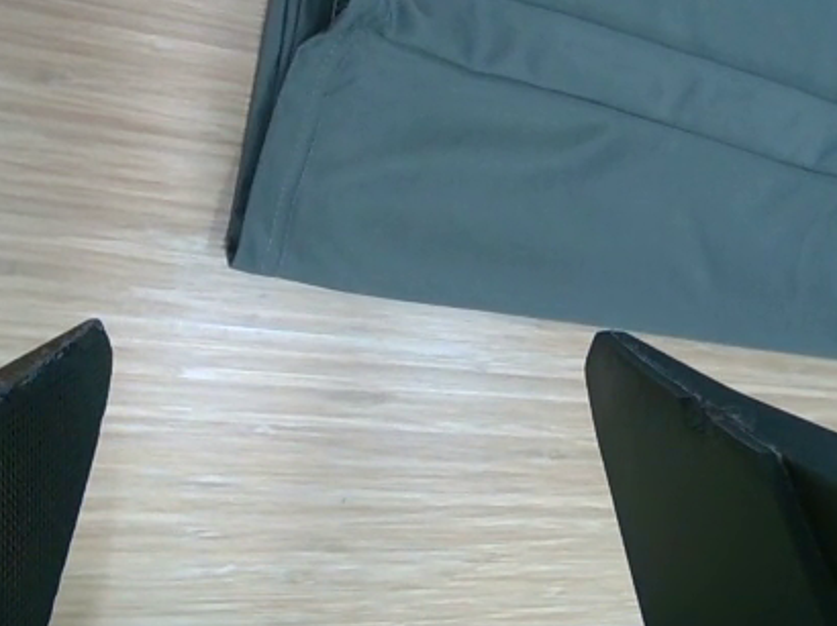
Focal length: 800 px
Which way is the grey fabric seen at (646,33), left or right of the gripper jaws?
right

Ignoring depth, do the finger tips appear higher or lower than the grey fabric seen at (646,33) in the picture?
lower

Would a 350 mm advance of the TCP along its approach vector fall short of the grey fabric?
no

